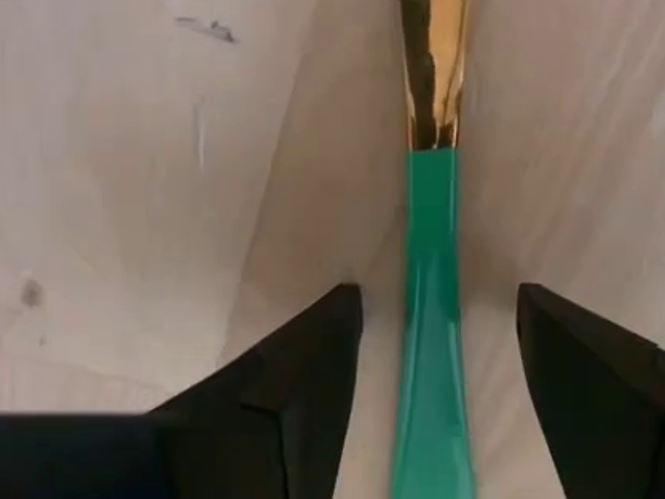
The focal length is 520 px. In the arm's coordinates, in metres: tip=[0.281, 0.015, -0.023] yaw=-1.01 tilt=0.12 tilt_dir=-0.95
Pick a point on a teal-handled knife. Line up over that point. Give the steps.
Teal-handled knife: at (434, 475)
Going straight down, the gripper lands at: (445, 307)
Error right in the picture ~ -0.004 m
Error up in the picture ~ -0.034 m
Picture right, in the arm's axes = (cos(yaw), sin(yaw)) = (cos(-1.01), sin(-1.01)) = (0.532, -0.847)
Picture up, in the arm's axes = (-sin(yaw), cos(yaw)) = (0.847, 0.532)
Move = error right * picture right + error up * picture up = -0.004 * (0.532, -0.847) + (-0.034) * (0.847, 0.532) = (-0.031, -0.015) m
Goal = tip + move = (0.281, 0.015) + (-0.031, -0.015) = (0.250, 0.000) m
Distance to move = sqrt((-0.031)**2 + (-0.015)**2) = 0.034 m
Lined up already (within 0.02 m)? 0.034 >= 0.02, so no
